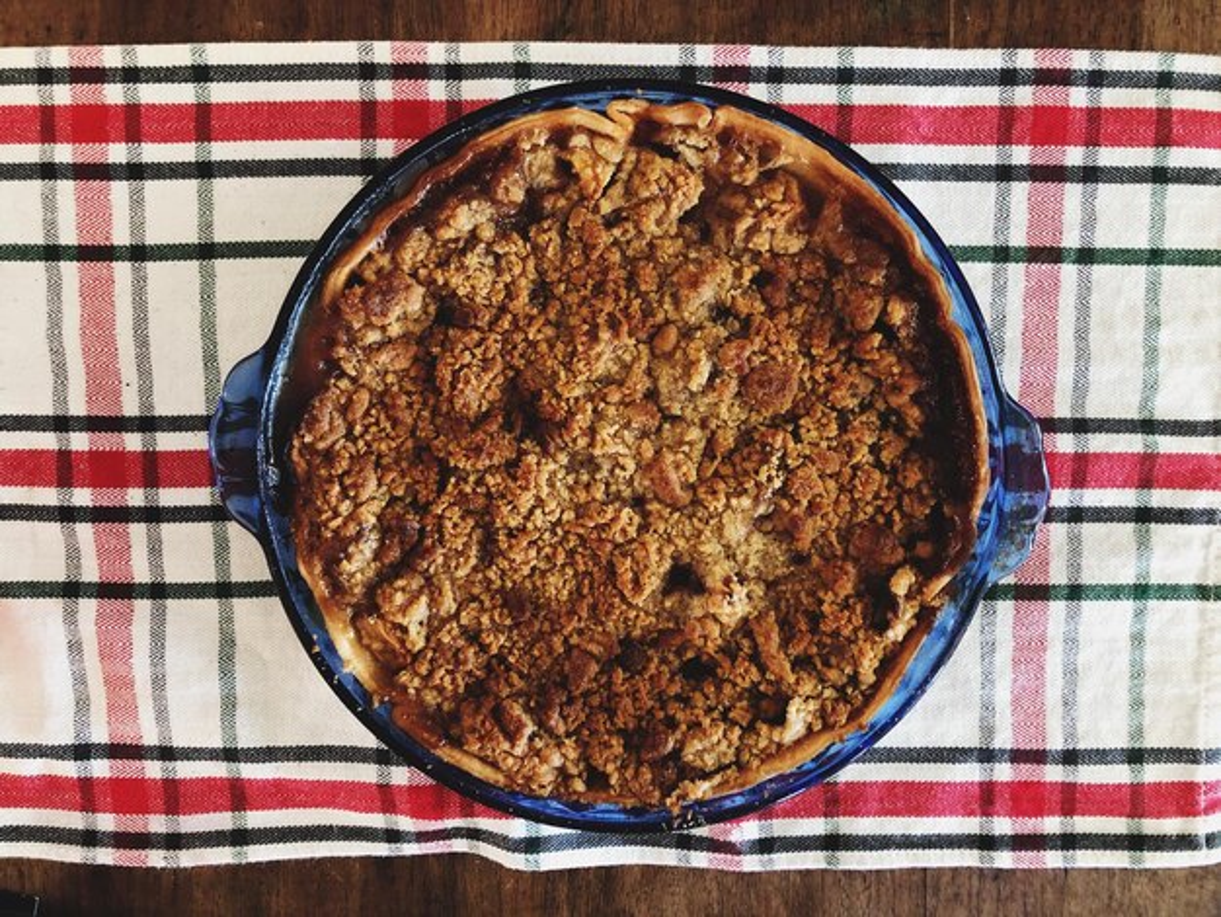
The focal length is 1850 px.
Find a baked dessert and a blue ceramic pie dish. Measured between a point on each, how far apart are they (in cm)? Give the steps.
Baked dessert: at (636, 451), depth ≈ 62.5 cm
Blue ceramic pie dish: at (268, 473), depth ≈ 62.8 cm
Gap in the image plane ≈ 12.5 cm
Depth gap = 62.8 - 62.5 = 0.3 cm
Distance = √(gap in the image plane² + depth gap²) = √(12.5² + 0.3²) = 12.5 cm
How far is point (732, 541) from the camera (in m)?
0.627
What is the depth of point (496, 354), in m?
0.617
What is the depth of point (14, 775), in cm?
72.1
